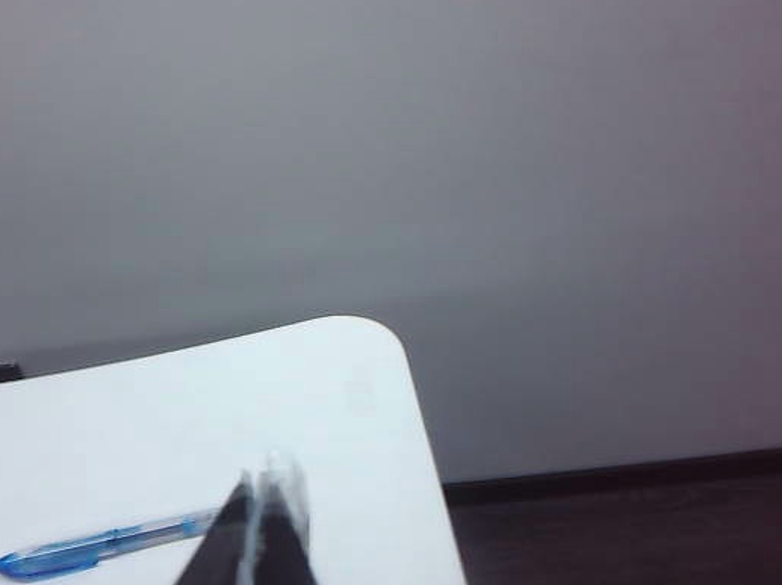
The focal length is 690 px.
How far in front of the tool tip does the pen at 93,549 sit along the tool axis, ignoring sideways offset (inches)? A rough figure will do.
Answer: 7 in.
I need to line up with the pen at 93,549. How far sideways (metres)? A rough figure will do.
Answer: 0.12 m to the left.
